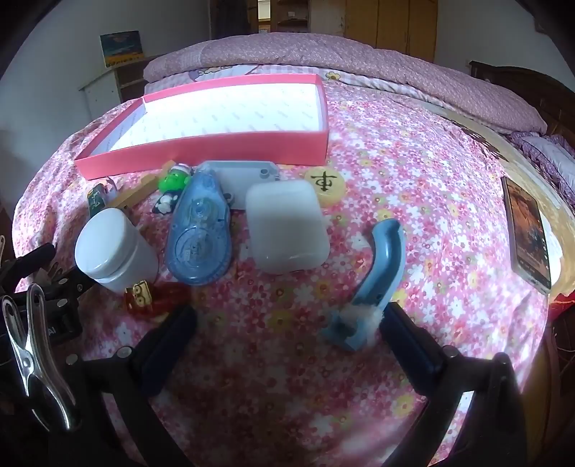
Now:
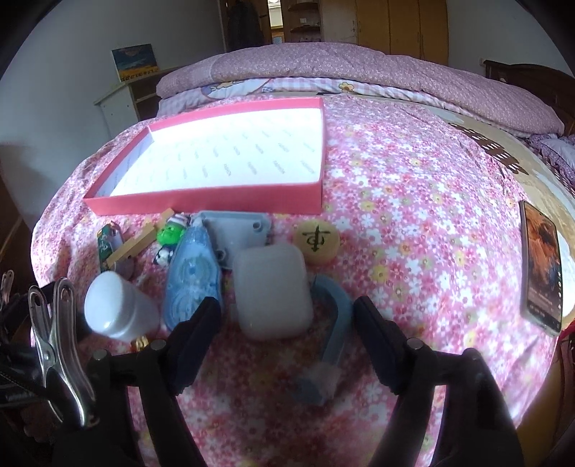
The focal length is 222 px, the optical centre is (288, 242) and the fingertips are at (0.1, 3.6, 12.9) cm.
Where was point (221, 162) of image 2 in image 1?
[221, 125]
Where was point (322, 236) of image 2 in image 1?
[329, 179]
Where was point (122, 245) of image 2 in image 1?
[118, 197]
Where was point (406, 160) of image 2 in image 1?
[397, 132]
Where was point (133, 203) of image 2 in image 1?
[130, 158]
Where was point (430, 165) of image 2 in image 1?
[418, 137]
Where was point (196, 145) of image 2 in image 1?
[193, 113]
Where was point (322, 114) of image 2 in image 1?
[319, 85]
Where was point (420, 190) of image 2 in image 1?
[412, 155]
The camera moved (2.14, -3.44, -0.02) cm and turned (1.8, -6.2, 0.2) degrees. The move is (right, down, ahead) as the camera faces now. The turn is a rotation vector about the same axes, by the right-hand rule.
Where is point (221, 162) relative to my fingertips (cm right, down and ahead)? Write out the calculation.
In image 1: (221, 125)
Lens distortion: too large to triangulate
Estimated depth: about 21.8 cm
Right of the camera: about -7.1 cm
Down from the camera: about -8.5 cm
From the fingertips = (right, down, depth) - fingertips = (-7.1, -8.5, 21.8) - (0.1, 3.6, 12.9) = (-7.2, -12.1, 8.9) cm
Between the fingers? no
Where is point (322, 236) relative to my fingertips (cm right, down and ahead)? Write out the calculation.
In image 1: (329, 179)
Lens distortion: small
Without the rotation = (329, 179) rotated by (-1.8, 6.2, -0.2) degrees = (354, 185)
Disparity in y = 185 - 236 = -51 px
Pixels from centre = 185 - 242 = -57 px
Depth = (focal length * move down - pixels from centre * move ahead) / disparity = (222 * (-3.44) - (-57) * (-0.02)) / (-51) = (-763.68 - 1.14) / (-51) = -764.82 / (-51) = 15.0 cm
Right of the camera = (x - centre x) * depth / focal length = (322 - 288) * 15.0 / 222 = 2.3 cm
Down from the camera = (y - centre y) * depth / focal length = (236 - 242) * 15.0 / 222 = -0.4 cm
From the fingertips = (right, down, depth) - fingertips = (2.3, -0.4, 15.0) - (0.1, 3.6, 12.9) = (2.2, -4.0, 2.1) cm
Between the fingers? no
